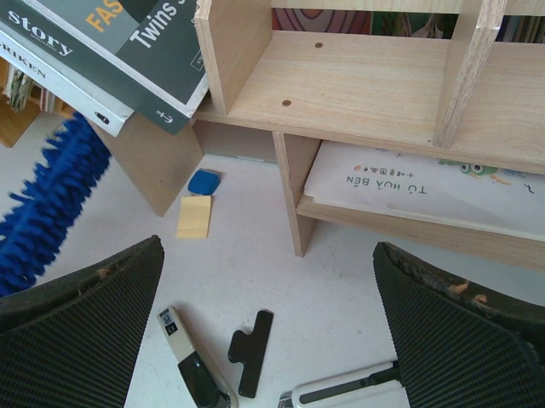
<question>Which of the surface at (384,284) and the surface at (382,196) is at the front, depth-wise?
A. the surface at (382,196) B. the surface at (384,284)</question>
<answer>B</answer>
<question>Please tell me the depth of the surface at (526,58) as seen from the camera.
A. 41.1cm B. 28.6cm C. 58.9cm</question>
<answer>B</answer>
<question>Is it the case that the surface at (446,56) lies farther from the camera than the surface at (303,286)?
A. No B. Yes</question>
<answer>A</answer>
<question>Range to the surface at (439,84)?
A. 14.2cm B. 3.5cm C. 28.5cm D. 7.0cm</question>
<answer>C</answer>
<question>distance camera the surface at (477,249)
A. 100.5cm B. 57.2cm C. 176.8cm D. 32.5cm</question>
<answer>D</answer>
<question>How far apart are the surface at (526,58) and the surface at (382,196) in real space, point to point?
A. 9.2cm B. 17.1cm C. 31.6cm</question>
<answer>B</answer>
